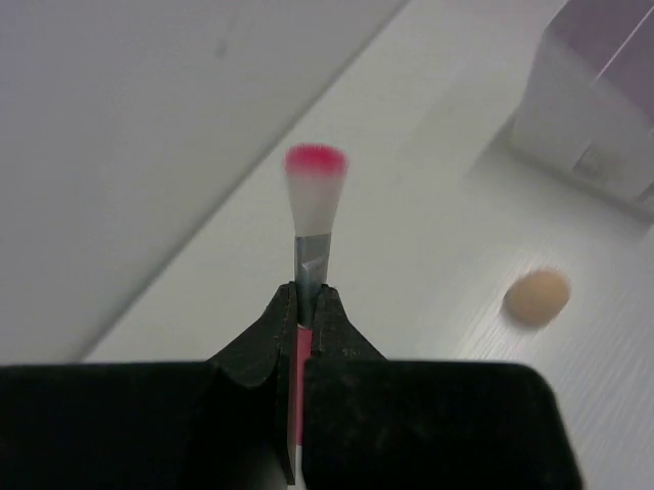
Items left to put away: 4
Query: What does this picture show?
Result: A black gripper is holding a makeup brush above a light surface, with a small beige object and a pale container nearby.
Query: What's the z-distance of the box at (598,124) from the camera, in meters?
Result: 0.310
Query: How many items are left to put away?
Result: There are 4 items left to put away.
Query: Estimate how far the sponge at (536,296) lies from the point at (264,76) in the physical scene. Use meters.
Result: 0.318
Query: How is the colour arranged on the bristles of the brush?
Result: White with a pink tip
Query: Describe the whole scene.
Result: A dark two-fingered gripper holds a makeup brush upright over a pale surface. A small rounded beige object lies on the surface to the right, and part of a whitish box-like container shows in the upper right corner. A plain grey surface fills the upper left.
